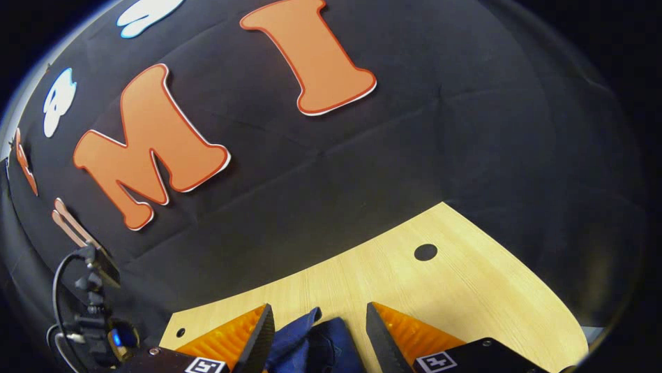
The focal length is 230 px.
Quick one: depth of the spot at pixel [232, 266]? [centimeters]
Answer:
about 48.7 centimeters
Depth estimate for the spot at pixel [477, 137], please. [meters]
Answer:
about 0.436 meters
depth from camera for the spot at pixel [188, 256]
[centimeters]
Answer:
about 44.2 centimeters
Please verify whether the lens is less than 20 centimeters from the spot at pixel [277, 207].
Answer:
nope
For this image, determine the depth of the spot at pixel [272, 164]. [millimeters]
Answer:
about 389 millimeters
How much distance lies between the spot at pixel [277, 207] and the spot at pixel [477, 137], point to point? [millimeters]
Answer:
about 491 millimeters
